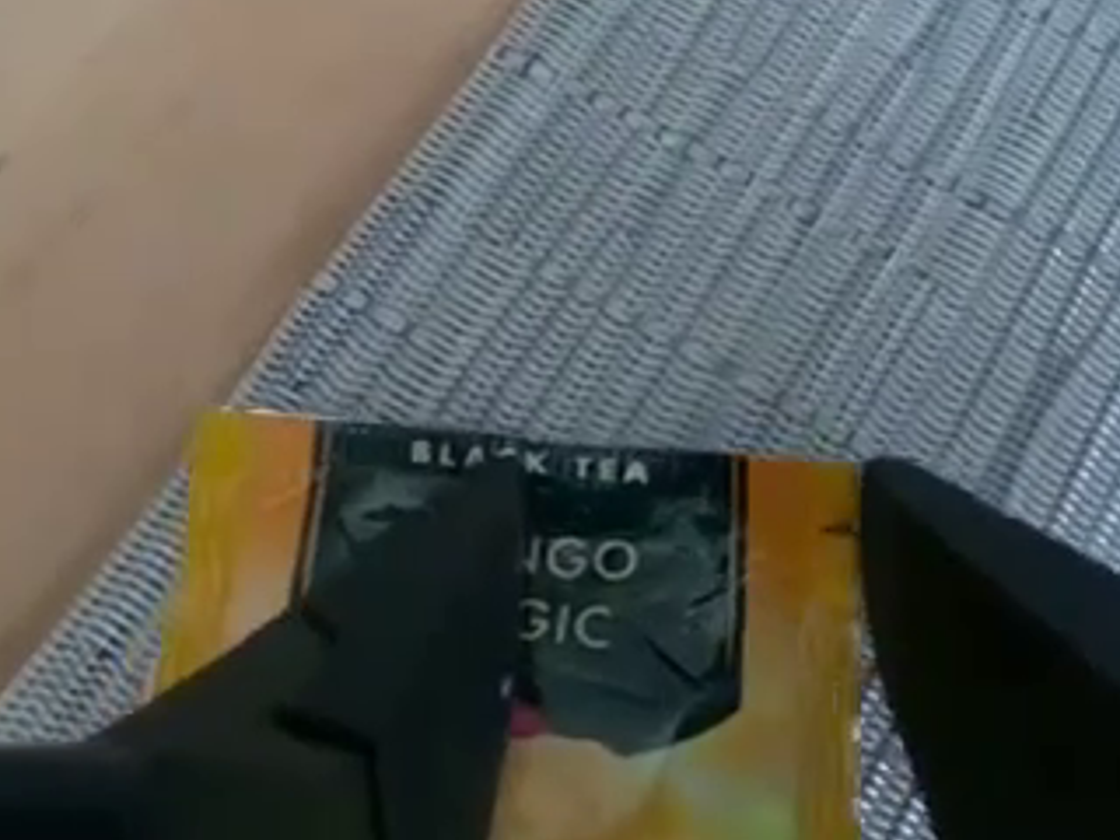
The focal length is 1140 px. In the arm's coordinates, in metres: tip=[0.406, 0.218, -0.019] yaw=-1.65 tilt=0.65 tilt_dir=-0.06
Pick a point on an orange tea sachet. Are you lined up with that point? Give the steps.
Orange tea sachet: at (600, 568)
Going straight down, the gripper lands at: (711, 512)
Gap right in the image ≈ -0.012 m
Gap up in the image ≈ -0.006 m
Image right, in the arm's axes = (cos(yaw), sin(yaw)) = (cos(-1.65), sin(-1.65)) = (-0.079, -0.997)
Image up, in the arm's axes = (-sin(yaw), cos(yaw)) = (0.997, -0.079)
Move = gap right × image right + gap up × image up = -0.012 × (-0.079, -0.997) + (-0.006) × (0.997, -0.079) = (-0.005, 0.012) m
Goal = tip + move = (0.406, 0.218) + (-0.005, 0.012) = (0.401, 0.230) m
Distance to move = √((-0.005)² + 0.012²) = 0.013 m
Lined up (within 0.02 m)? 0.013 < 0.02, so yes
